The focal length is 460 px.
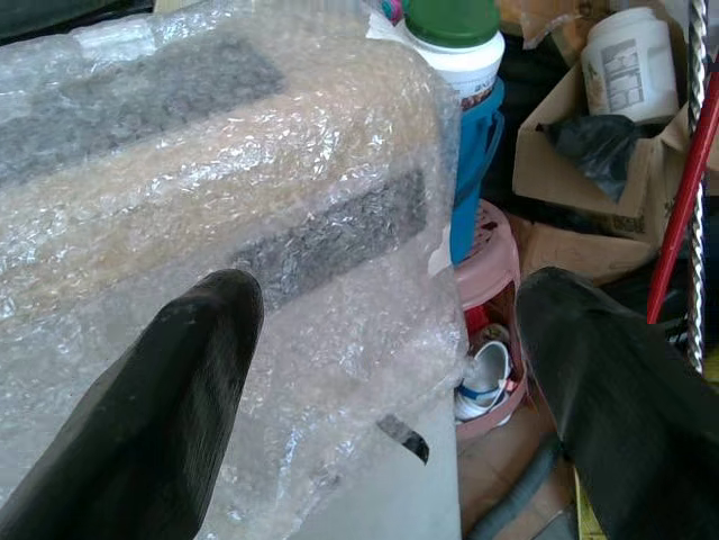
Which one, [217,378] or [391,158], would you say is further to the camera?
[391,158]

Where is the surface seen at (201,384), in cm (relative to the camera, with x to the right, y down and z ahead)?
(-2.4, 1.7, 6.7)

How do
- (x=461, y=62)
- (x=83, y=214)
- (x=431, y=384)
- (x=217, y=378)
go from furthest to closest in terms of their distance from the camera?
1. (x=461, y=62)
2. (x=431, y=384)
3. (x=83, y=214)
4. (x=217, y=378)

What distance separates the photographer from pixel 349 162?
0.893ft

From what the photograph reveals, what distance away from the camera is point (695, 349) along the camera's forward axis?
2.298 feet

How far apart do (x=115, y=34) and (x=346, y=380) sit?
254mm

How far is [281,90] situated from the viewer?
0.25 metres

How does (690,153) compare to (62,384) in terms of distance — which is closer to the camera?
(62,384)

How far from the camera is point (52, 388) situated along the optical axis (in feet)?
0.77

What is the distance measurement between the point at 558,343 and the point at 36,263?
8.83 inches

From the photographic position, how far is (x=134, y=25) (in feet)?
0.81

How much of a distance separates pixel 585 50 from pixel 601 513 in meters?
0.94

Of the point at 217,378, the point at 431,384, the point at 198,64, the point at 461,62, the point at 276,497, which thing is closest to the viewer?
the point at 217,378

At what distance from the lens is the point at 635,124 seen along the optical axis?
0.71 metres

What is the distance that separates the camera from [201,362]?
6.7 cm

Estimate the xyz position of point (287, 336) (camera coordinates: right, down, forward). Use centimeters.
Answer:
(-4.8, 4.4, 29.4)

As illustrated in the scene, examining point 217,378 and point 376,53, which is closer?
point 217,378

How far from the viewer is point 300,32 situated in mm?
270

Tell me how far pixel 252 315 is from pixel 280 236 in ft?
0.56

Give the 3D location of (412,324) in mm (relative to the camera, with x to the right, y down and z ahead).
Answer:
(38, 42, 349)

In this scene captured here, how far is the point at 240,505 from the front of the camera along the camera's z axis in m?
0.31

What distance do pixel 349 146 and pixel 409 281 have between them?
0.11m

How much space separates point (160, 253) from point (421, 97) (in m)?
0.18
